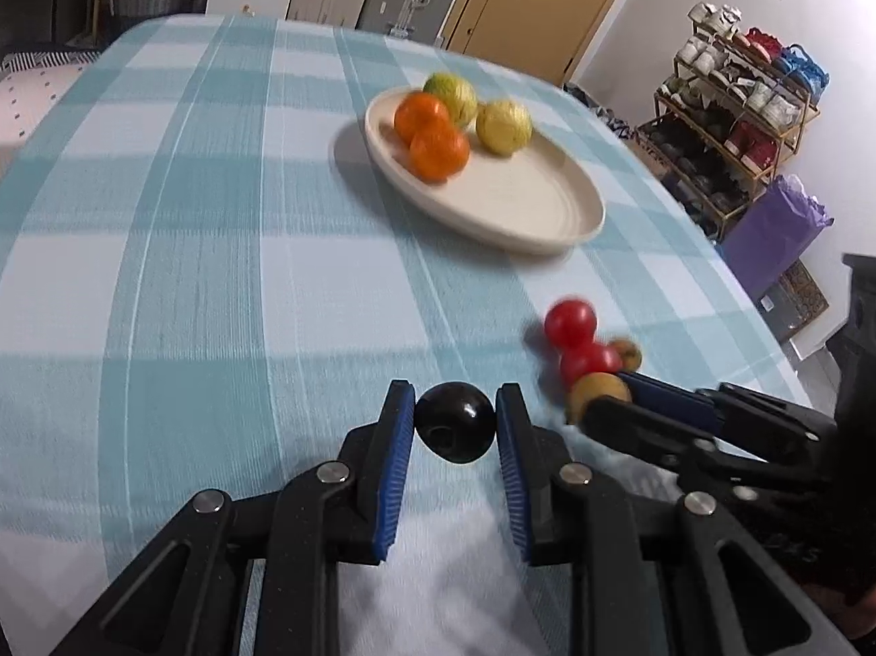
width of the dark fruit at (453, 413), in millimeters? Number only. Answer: 28
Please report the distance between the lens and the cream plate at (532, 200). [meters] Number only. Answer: 0.361
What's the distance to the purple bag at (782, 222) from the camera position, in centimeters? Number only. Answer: 127.2
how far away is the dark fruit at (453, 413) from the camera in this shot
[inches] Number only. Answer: 4.9
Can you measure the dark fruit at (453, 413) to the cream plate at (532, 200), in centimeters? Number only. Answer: 27.2
